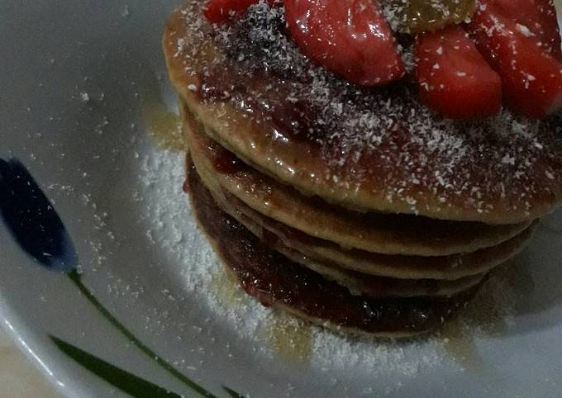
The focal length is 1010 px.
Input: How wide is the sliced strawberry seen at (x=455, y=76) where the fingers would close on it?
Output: 0.8 in, roughly.
